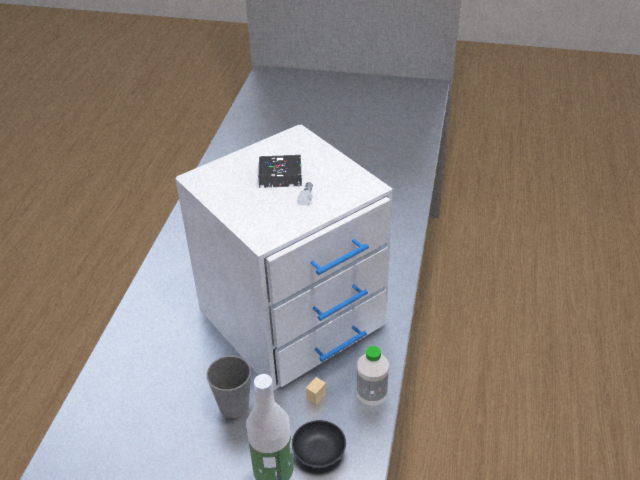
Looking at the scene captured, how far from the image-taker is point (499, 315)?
2593 millimetres

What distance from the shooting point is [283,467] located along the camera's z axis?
1368 mm

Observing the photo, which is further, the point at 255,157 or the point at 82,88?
the point at 82,88

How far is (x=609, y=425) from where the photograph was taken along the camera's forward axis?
7.369ft

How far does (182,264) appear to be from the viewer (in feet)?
6.314

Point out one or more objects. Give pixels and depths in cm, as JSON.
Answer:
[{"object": "bottle", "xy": [372, 377], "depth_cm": 151.9}, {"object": "bowl", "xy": [318, 443], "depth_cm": 150.8}]

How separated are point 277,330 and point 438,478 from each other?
0.905 metres

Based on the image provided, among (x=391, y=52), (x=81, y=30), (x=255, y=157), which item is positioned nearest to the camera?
(x=255, y=157)

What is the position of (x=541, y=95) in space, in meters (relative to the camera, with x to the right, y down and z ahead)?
(1.080, -0.705, 3.691)

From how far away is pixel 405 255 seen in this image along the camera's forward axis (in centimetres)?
192.9

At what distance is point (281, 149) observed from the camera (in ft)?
5.315

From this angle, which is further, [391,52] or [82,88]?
[82,88]

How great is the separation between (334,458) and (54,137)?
2562mm

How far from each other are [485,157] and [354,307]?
6.143 ft

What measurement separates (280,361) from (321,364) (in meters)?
0.142

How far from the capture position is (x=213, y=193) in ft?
4.947

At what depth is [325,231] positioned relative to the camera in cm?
142.9

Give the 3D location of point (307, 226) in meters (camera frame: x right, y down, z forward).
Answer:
(-0.023, -0.025, 1.423)
